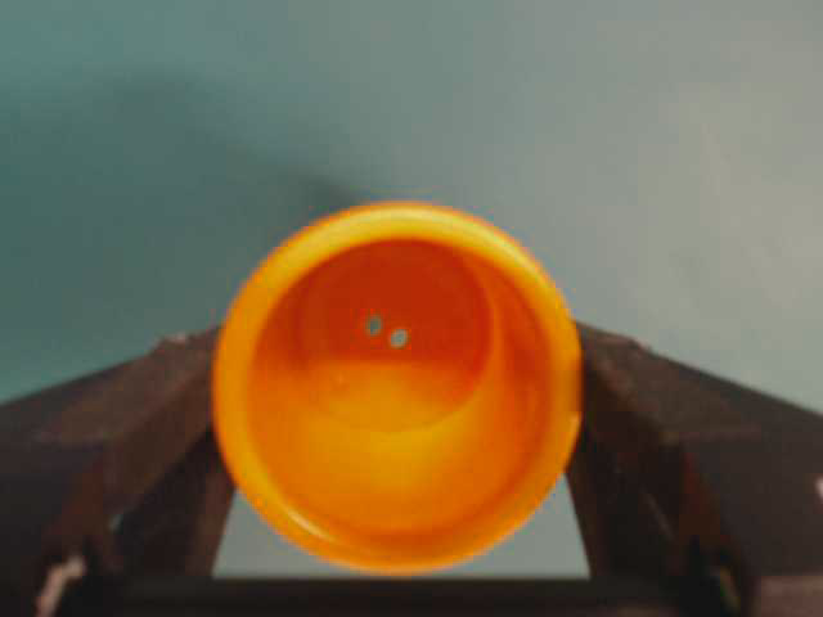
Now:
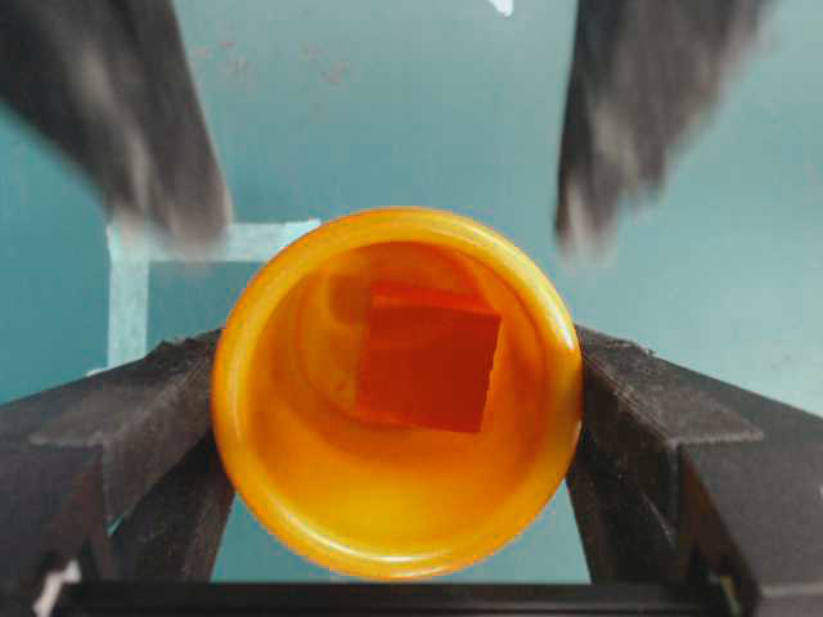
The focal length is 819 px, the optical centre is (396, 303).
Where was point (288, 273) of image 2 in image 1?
moved
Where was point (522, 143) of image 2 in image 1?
out of view
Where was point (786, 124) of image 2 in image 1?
out of view
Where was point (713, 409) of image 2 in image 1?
on the gripper
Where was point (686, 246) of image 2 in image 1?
out of view
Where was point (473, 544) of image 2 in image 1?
moved
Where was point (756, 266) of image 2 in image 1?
out of view
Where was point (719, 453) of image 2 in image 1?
on the gripper
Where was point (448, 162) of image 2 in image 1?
out of view
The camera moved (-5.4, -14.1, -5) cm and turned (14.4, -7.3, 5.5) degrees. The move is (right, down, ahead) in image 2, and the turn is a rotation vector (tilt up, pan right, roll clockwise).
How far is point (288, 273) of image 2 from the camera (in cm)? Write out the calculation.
In image 1: it moved, so can't triangulate
Estimated depth ≈ 11.5 cm
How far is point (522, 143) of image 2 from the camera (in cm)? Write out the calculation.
In image 1: out of view, so can't triangulate
Estimated depth ≈ 25.3 cm
